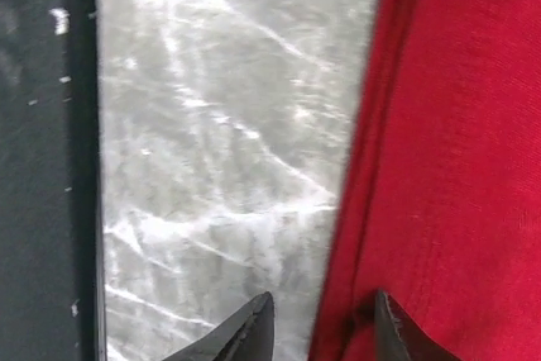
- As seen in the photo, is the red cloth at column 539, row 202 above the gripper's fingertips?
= yes
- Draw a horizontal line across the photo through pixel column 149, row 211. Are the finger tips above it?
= no
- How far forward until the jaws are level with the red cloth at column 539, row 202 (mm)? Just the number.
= 22
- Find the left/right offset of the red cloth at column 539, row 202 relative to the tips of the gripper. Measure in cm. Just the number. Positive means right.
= 6.3
